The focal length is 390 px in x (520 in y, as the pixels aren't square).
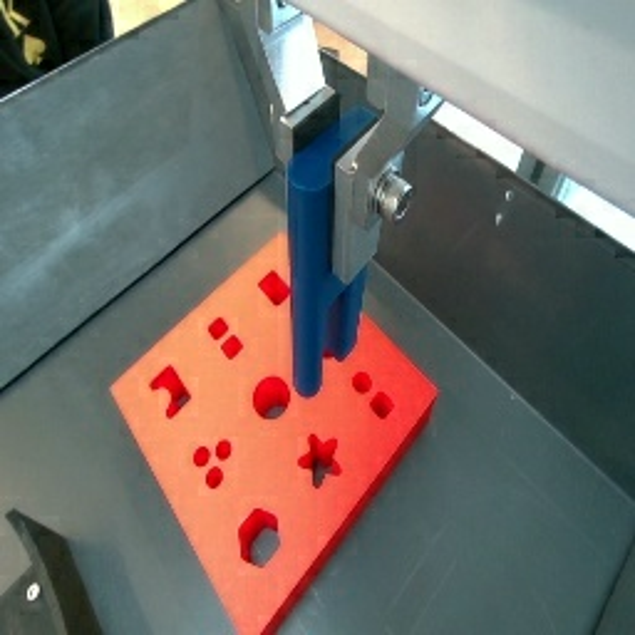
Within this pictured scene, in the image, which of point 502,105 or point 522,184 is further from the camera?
point 522,184

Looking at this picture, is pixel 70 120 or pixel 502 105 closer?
pixel 502 105

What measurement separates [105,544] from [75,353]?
0.607 ft

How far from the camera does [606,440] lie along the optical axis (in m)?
0.360

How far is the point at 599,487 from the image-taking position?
367 millimetres

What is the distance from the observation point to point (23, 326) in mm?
450

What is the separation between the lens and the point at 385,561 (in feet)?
1.142

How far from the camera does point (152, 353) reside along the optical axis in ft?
1.309

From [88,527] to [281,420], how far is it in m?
0.207

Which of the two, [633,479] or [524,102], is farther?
[633,479]

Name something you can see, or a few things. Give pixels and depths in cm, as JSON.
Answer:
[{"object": "peg", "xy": [318, 279], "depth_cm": 14.3}]

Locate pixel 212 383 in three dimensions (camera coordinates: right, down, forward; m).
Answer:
(-0.097, 0.049, 0.381)

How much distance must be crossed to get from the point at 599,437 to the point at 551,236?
0.502ft

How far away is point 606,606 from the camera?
1.046 feet

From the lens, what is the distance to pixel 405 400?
0.364 metres

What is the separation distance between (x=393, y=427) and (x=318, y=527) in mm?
94

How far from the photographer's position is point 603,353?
1.110 ft

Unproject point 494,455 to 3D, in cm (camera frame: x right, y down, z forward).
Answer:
(18.5, 10.4, 38.5)
